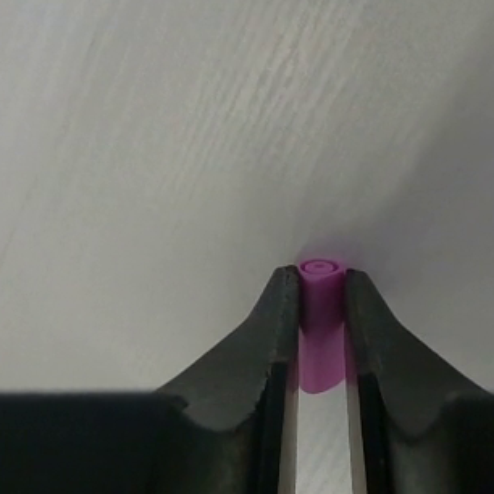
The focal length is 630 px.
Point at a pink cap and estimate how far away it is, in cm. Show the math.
Pixel: (322, 346)
Opposite edges: (322, 260), (322, 391)
Apparent span = 391 - 260 = 131 px
Physical span: about 3.0 cm
Distance from the camera = focal length * physical span / apparent span = 630 * 3.0 / 131 = 14.4 cm
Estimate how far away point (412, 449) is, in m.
0.043
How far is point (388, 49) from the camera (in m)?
0.135
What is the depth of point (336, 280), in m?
0.139
